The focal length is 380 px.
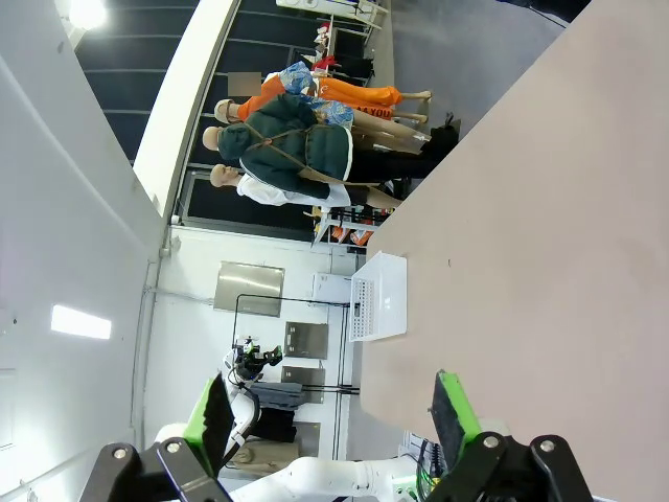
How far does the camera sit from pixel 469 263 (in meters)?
0.653

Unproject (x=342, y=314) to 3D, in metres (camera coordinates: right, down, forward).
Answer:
(0.086, 0.565, 4.399)

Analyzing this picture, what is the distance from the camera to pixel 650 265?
285 mm

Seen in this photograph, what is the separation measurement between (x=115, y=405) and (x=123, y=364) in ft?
1.378

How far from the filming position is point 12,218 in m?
1.395

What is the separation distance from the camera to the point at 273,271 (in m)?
4.355

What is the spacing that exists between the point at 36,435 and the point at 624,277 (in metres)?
2.679

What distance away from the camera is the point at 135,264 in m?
3.389

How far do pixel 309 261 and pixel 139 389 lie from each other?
8.024ft

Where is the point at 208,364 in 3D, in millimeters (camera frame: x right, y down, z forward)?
(-1398, 1092, 3958)

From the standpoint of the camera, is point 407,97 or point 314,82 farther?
point 407,97

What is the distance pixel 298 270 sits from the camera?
4448 millimetres

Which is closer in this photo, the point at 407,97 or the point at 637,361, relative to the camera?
the point at 637,361

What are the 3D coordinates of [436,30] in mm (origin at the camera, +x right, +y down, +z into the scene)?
(881, -2038, 2785)

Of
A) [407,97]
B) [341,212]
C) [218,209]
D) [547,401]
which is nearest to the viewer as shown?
[547,401]

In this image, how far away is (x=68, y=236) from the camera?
2.033 metres

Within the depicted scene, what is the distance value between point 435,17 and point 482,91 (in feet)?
4.425

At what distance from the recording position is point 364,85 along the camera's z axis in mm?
4856

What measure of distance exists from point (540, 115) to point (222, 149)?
1.901 m

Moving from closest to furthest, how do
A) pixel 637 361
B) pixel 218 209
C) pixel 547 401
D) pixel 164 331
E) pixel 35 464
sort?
1. pixel 637 361
2. pixel 547 401
3. pixel 35 464
4. pixel 164 331
5. pixel 218 209

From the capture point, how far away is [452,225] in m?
0.734

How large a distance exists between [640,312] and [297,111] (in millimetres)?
2177

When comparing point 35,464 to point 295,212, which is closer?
point 35,464
